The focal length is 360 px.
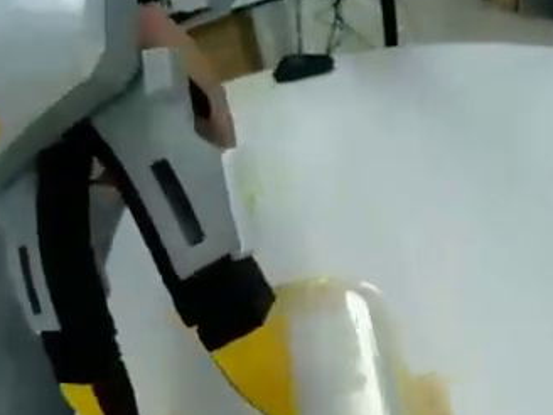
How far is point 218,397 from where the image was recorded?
0.212 metres

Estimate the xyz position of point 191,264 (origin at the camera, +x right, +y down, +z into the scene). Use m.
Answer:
(-0.025, 0.015, 0.099)

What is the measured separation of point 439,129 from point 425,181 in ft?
0.325

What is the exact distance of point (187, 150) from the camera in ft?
0.320

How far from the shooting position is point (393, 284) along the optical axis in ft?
0.773

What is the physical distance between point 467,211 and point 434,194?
0.114 feet

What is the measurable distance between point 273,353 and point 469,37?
3.444 meters

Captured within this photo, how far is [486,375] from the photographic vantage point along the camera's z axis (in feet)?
0.548

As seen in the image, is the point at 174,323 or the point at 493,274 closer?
the point at 493,274

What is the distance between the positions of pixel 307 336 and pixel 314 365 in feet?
0.071

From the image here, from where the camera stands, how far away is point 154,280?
313 millimetres

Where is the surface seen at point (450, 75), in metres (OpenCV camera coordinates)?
(0.245, -0.213, 0.469)

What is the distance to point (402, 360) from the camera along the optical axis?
0.634 ft

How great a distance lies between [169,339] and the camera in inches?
10.22

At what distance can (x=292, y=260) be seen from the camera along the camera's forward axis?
0.278 metres

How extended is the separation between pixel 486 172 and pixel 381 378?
220 mm

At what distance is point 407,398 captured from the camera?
174mm

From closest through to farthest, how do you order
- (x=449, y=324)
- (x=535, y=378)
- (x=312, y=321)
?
(x=535, y=378) → (x=449, y=324) → (x=312, y=321)

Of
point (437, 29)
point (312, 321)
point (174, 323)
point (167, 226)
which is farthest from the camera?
point (437, 29)

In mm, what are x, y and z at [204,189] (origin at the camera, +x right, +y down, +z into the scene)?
(-20, -5, 98)

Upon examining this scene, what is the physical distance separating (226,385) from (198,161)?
17.7 centimetres

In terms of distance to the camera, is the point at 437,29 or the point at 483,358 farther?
the point at 437,29
